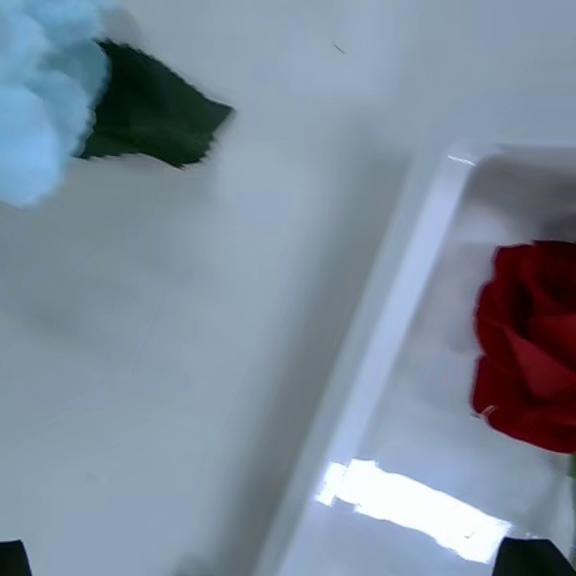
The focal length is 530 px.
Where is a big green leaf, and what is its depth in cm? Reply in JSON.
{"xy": [139, 104], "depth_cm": 20.9}
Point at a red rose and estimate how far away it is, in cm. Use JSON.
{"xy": [526, 327], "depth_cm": 20.6}
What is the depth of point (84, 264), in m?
0.239
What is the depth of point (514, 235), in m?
0.214
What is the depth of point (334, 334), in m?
0.245
